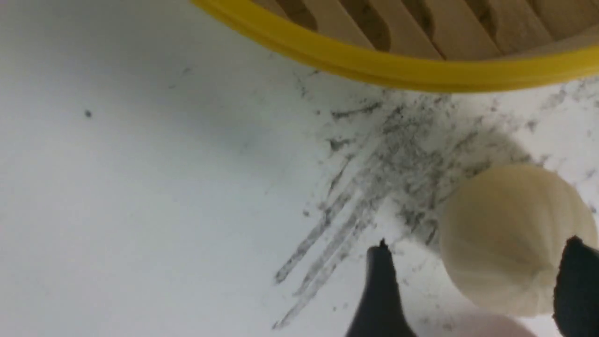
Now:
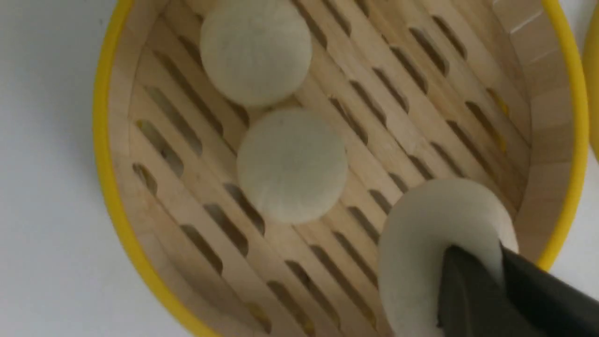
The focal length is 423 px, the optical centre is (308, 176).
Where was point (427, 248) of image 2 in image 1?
moved
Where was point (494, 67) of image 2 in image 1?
out of view
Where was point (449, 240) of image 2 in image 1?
moved
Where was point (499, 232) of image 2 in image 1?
moved
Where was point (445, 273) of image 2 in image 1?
on the gripper
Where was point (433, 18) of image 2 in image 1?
out of view
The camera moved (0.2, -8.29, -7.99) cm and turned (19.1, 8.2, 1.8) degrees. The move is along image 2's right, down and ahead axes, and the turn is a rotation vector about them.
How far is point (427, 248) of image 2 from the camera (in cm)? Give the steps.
In image 1: it moved, so can't triangulate
Depth ≈ 10.9 cm
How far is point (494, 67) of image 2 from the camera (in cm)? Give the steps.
In image 1: out of view, so can't triangulate
Depth ≈ 22.2 cm
